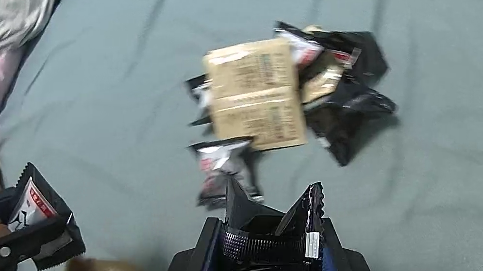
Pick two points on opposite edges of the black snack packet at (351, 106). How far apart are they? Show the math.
Physical size: about 5.7 cm
Edges: (320, 141), (369, 87)
Size in the image = sqrt((369 - 320)^2 + (141 - 87)^2) = 73 px
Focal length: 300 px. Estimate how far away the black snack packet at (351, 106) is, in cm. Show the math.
Distance = focal length * physical size / size in the image = 300 * 5.7 / 73 = 23.4 cm
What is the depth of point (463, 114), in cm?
20.7
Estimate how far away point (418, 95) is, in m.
0.227
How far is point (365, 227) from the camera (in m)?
0.205
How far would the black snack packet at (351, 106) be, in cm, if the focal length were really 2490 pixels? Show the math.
Distance = focal length * physical size / size in the image = 2490 * 5.7 / 73 = 194.4 cm
